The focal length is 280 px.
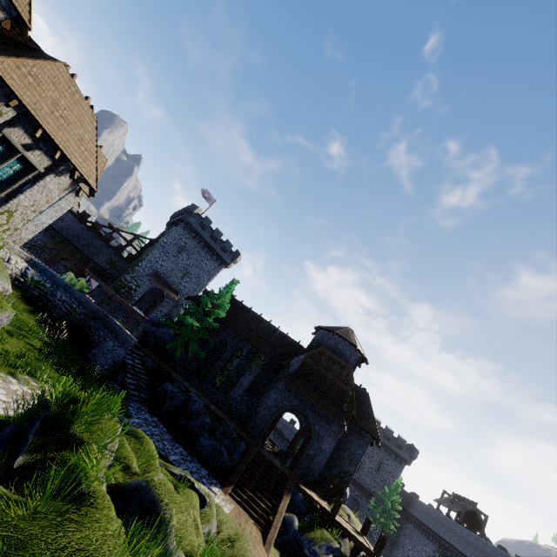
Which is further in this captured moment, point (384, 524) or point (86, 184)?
point (384, 524)

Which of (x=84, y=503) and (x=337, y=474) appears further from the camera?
(x=337, y=474)

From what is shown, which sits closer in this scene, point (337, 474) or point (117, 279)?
point (337, 474)

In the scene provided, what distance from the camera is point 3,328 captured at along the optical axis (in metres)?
12.9

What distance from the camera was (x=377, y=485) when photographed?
48.6 meters

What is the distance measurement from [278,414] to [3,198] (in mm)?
21564

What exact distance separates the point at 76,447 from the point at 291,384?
17.9 meters

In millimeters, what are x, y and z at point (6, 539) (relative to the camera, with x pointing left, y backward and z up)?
(3078, -3152, -2950)

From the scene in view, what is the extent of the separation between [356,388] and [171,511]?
74.7 feet

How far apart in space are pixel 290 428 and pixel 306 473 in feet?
126

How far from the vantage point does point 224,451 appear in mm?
16594

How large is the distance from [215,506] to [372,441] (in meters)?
16.8

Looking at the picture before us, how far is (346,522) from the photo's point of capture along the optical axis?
19141 mm

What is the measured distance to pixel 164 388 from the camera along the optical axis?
18609 millimetres

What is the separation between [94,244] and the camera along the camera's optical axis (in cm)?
3784

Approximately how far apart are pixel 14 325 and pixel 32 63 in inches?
483

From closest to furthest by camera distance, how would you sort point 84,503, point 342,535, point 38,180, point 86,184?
point 84,503 < point 38,180 < point 86,184 < point 342,535

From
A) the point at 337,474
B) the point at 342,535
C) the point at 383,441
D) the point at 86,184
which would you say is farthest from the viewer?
the point at 383,441

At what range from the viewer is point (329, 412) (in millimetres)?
21156

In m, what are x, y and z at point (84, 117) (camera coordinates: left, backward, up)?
(10.97, -15.78, 9.15)

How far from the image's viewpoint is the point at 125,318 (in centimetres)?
3859

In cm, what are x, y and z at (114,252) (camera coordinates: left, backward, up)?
(2321, -3941, 363)

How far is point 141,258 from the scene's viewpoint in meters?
41.0
